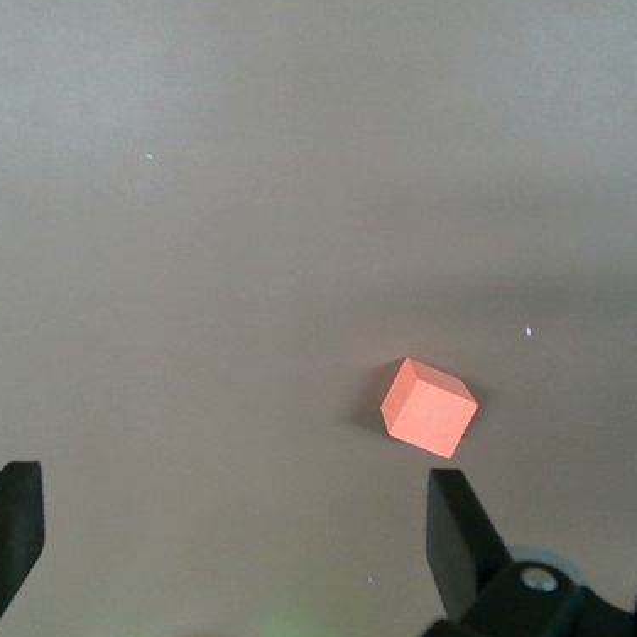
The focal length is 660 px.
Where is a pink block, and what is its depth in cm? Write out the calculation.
Position in the image: (428, 408)
Edge pixels: (411, 443), (445, 373)
Span in the image = √((445 − 411)² + (443 − 373)²) = 78 px
True span ≈ 7.4 cm
Distance from the camera = focal length × true span / span in the image = 660 × 7.4 / 78 = 62.6 cm
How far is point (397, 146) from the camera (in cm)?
60.7
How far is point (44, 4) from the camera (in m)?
0.587
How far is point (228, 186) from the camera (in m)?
0.617
